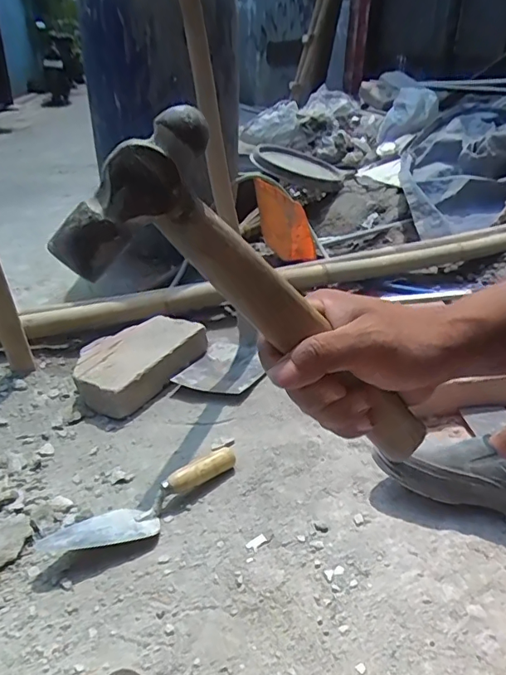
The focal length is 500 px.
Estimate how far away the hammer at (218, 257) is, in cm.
28.0
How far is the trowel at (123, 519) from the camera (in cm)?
72.4
